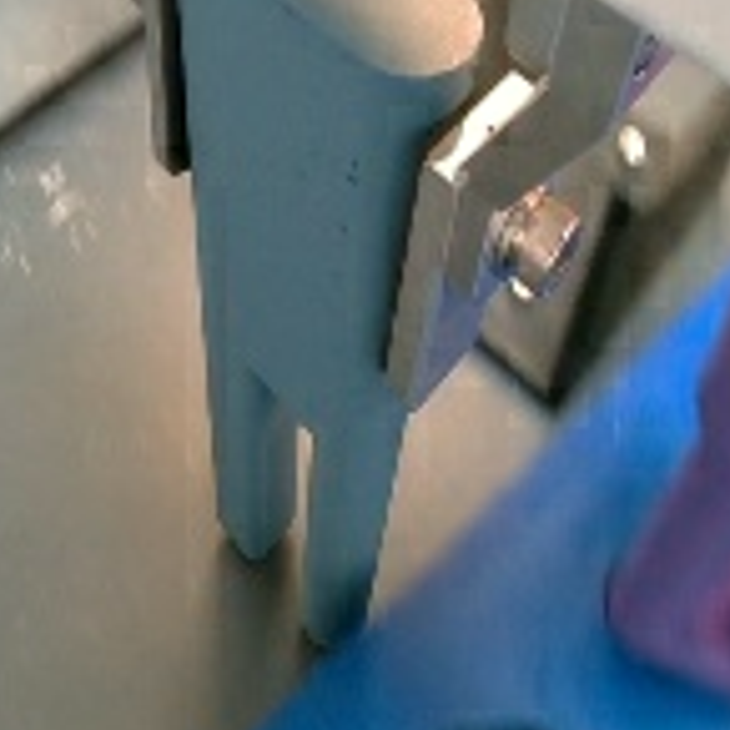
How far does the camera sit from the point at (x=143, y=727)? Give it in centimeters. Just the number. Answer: 21.5
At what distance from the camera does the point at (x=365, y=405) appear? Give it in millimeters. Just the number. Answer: 167
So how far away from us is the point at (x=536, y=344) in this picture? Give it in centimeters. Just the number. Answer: 28.5
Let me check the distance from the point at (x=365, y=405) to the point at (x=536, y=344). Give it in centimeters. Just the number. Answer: 13.3
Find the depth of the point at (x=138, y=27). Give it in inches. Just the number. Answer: 14.2
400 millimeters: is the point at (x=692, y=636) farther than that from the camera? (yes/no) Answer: No.
